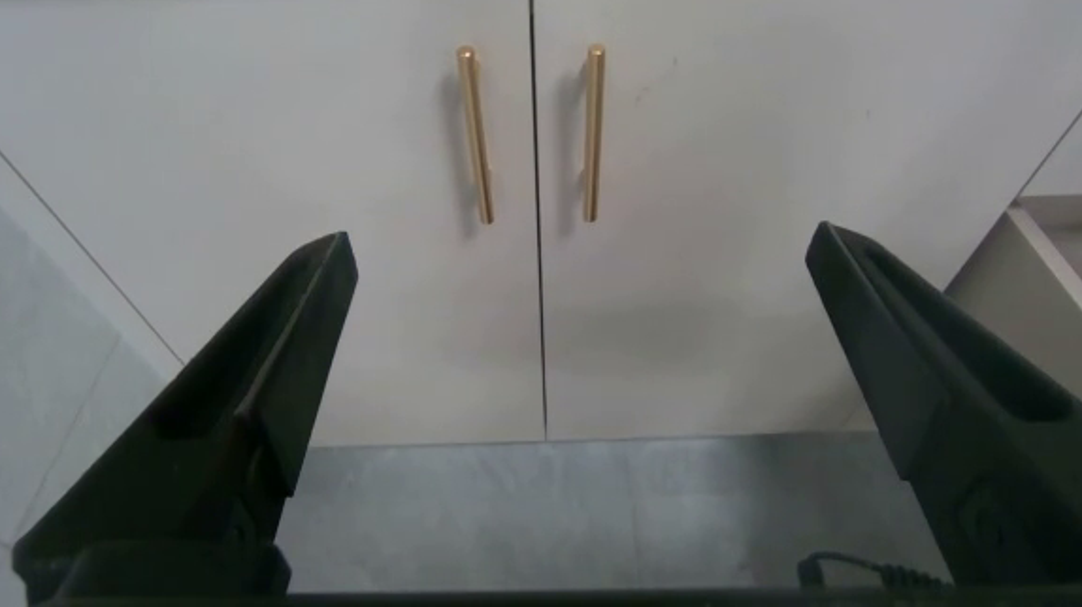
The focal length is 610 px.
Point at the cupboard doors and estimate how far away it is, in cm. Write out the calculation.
Position in the image: (315, 174)
Edges: (55, 212), (529, 193)
Size in pixels = √((529 − 55)² + (212 − 193)²) = 474 px
Actual size ≈ 37.0 cm
Depth = focal length × actual size ÷ size in pixels = 610 × 37.0 ÷ 474 = 47.6 cm
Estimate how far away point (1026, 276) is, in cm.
52.2
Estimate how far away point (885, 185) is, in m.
0.483
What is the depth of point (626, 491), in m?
0.863
